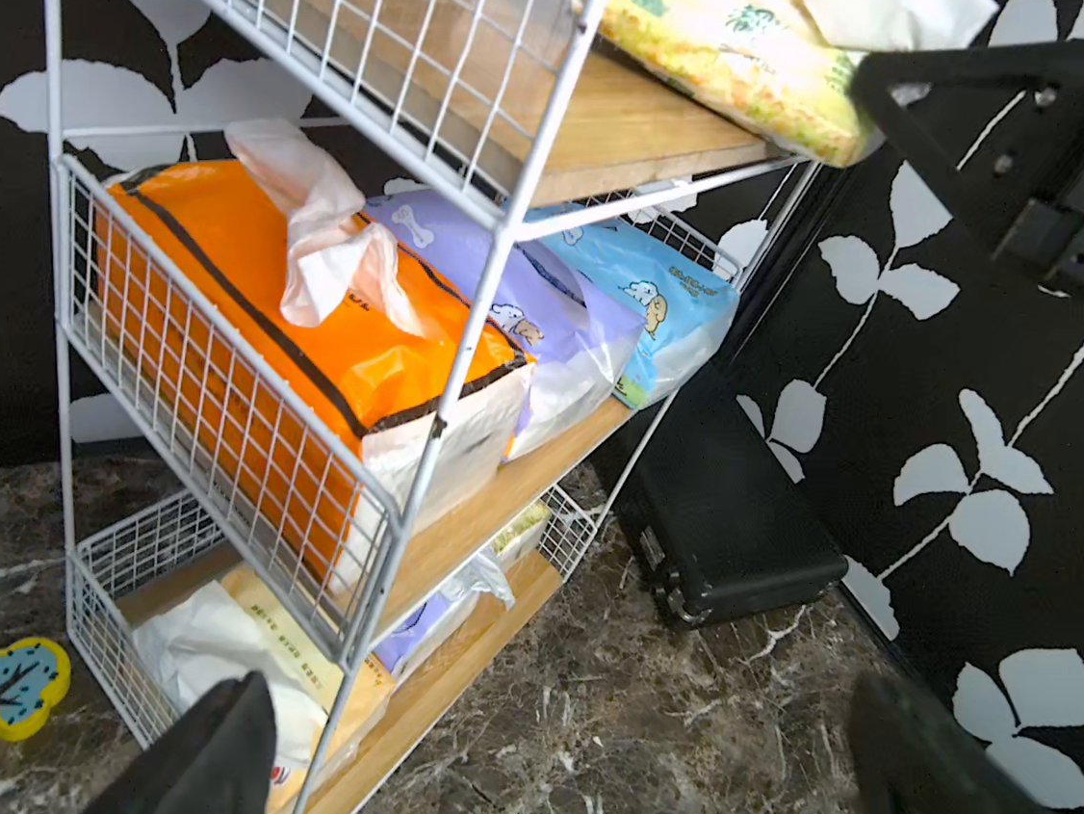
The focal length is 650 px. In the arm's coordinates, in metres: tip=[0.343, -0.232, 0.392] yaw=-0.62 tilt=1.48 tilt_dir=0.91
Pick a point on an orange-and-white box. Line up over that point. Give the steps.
Orange-and-white box: pixel (268, 340)
Where the gripper would land: below the picture
Error right in the picture ≈ -0.084 m
Error up in the picture ≈ 0.124 m
Picture right, in the arm's axes = (cos(yaw), sin(yaw)) = (cos(-0.62), sin(-0.62)) = (0.814, -0.581)
Picture up, in the arm's axes = (-sin(yaw), cos(yaw)) = (0.581, 0.814)
Move = error right × picture right + error up × picture up = -0.084 × (0.814, -0.581) + 0.124 × (0.581, 0.814) = (0.004, 0.150) m
Goal = tip + move = (0.343, -0.232) + (0.004, 0.150) = (0.347, -0.082) m
Length of the move = √(0.004² + 0.150²) = 0.150 m
Already lined up (within 0.02 m)? 0.150 ≥ 0.02, so no
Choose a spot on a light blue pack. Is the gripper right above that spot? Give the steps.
Light blue pack: pixel (668, 290)
Where the gripper would land: below the picture
Error right in the picture ≈ 0.087 m
Error up in the picture ≈ 0.287 m
Picture right, in the arm's axes = (cos(yaw), sin(yaw)) = (cos(-0.62), sin(-0.62)) = (0.814, -0.581)
Picture up, in the arm's axes = (-sin(yaw), cos(yaw)) = (0.581, 0.814)
Move = error right × picture right + error up × picture up = 0.087 × (0.814, -0.581) + 0.287 × (0.581, 0.814) = (0.238, 0.183) m
Goal = tip + move = (0.343, -0.232) + (0.238, 0.183) = (0.581, -0.049) m
Length of the move = √(0.238² + 0.183²) = 0.300 m
Lined up (within 0.02 m)? 0.300 ≥ 0.02, so no
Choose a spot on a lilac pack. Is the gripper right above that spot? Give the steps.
Lilac pack: pixel (547, 301)
Where the gripper would land: below the picture
Error right in the picture ≈ 0.012 m
Error up in the picture ≈ 0.225 m
Picture right, in the arm's axes = (cos(yaw), sin(yaw)) = (cos(-0.62), sin(-0.62)) = (0.814, -0.581)
Picture up, in the arm's axes = (-sin(yaw), cos(yaw)) = (0.581, 0.814)
Move = error right × picture right + error up × picture up = 0.012 × (0.814, -0.581) + 0.225 × (0.581, 0.814) = (0.140, 0.176) m
Goal = tip + move = (0.343, -0.232) + (0.140, 0.176) = (0.483, -0.056) m
Length of the move = √(0.140² + 0.176²) = 0.225 m
Lined up (within 0.02 m)? 0.225 ≥ 0.02, so no
